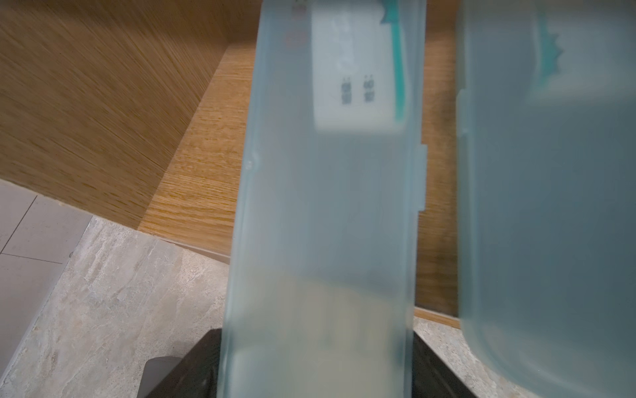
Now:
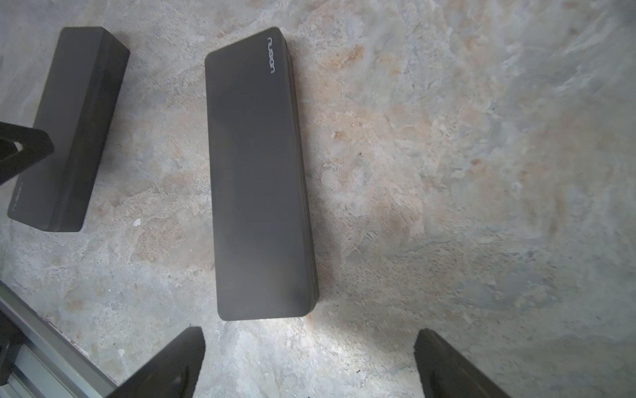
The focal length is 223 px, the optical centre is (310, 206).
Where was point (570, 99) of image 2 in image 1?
out of view
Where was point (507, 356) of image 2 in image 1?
out of view
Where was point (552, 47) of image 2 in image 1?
out of view
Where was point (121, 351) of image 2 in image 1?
out of view
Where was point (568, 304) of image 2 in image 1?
out of view
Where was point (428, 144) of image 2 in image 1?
out of view
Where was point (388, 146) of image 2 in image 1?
out of view
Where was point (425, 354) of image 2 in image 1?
on the gripper
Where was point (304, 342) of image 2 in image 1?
out of view
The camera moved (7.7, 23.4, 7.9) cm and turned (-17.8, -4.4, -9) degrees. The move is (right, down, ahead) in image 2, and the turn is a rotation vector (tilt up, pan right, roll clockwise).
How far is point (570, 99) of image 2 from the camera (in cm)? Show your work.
In image 1: out of view, so can't triangulate
Depth ≈ 14.0 cm
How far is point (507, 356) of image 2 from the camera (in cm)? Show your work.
In image 1: out of view, so can't triangulate
Depth ≈ 13.2 cm
